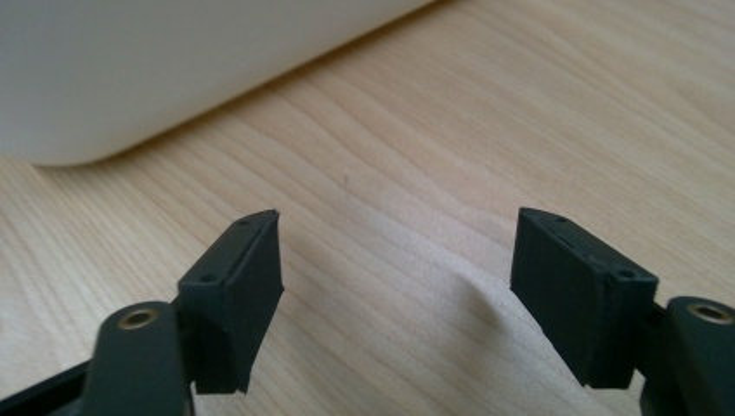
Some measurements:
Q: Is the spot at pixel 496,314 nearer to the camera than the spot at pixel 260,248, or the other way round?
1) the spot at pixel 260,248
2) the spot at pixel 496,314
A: 1)
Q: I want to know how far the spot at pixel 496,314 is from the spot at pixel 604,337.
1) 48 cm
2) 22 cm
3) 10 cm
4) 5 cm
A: 4)
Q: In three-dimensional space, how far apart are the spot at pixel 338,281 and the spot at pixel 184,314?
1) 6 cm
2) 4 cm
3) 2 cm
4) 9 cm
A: 1)
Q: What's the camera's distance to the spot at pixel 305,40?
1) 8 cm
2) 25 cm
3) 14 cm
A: 3)
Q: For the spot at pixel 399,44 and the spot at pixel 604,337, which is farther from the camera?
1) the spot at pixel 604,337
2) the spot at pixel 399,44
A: 2)
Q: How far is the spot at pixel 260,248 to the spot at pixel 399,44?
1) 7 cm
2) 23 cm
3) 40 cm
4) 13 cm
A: 4)
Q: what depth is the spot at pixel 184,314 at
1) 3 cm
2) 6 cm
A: 2)
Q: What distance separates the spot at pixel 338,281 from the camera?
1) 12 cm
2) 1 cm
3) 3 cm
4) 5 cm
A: 1)
